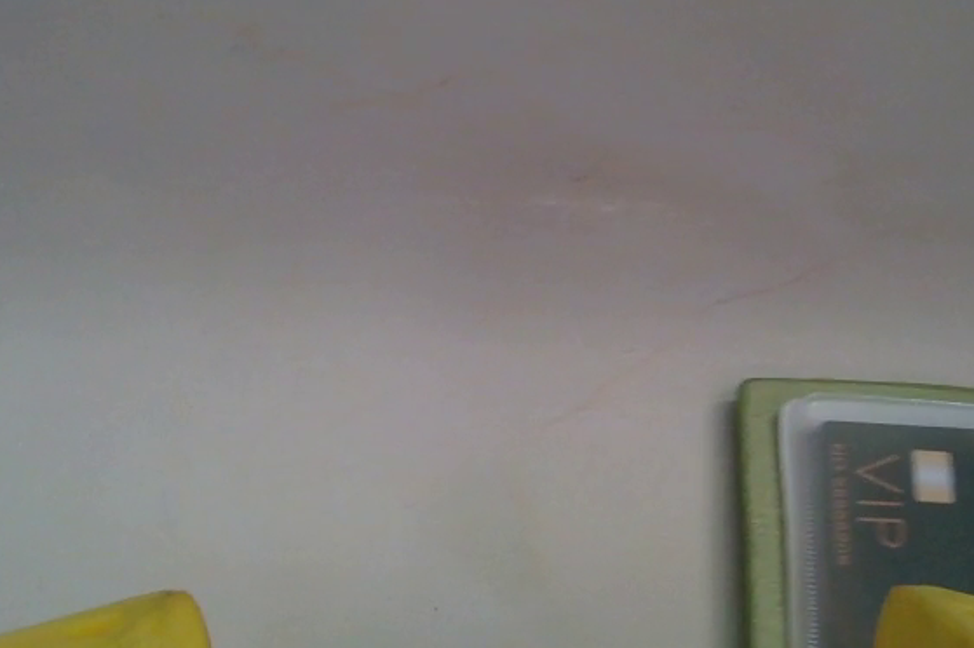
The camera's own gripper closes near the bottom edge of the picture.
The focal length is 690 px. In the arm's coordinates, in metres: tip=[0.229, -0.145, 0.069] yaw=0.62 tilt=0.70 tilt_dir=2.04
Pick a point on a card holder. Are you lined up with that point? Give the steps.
Card holder: at (762, 615)
Where the gripper would land if lowered vertically: (507, 592)
Gap right in the picture ≈ 0.055 m
Gap up in the picture ≈ -0.006 m
Picture right, in the arm's axes = (cos(yaw), sin(yaw)) = (cos(0.62), sin(0.62)) = (0.814, 0.581)
Picture up, in the arm's axes = (-sin(yaw), cos(yaw)) = (-0.581, 0.814)
Move = gap right · picture right + gap up · picture up = 0.055 · (0.814, 0.581) + (-0.006) · (-0.581, 0.814) = (0.048, 0.027) m
Goal = tip + move = (0.229, -0.145) + (0.048, 0.027) = (0.277, -0.118) m
Distance to move = √(0.048² + 0.027²) = 0.055 m
Lined up (within 0.02 m)? 0.055 ≥ 0.02, so no
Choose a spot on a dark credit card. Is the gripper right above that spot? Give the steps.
Dark credit card: at (929, 528)
Where the gripper would land if lowered vertically: (507, 592)
Gap right in the picture ≈ 0.091 m
Gap up in the picture ≈ 0.012 m
Picture right, in the arm's axes = (cos(yaw), sin(yaw)) = (cos(0.62), sin(0.62)) = (0.814, 0.581)
Picture up, in the arm's axes = (-sin(yaw), cos(yaw)) = (-0.581, 0.814)
Move = gap right · picture right + gap up · picture up = 0.091 · (0.814, 0.581) + 0.012 · (-0.581, 0.814) = (0.067, 0.063) m
Goal = tip + move = (0.229, -0.145) + (0.067, 0.063) = (0.296, -0.082) m
Distance to move = √(0.067² + 0.063²) = 0.092 m
Lined up (within 0.02 m)? 0.092 ≥ 0.02, so no
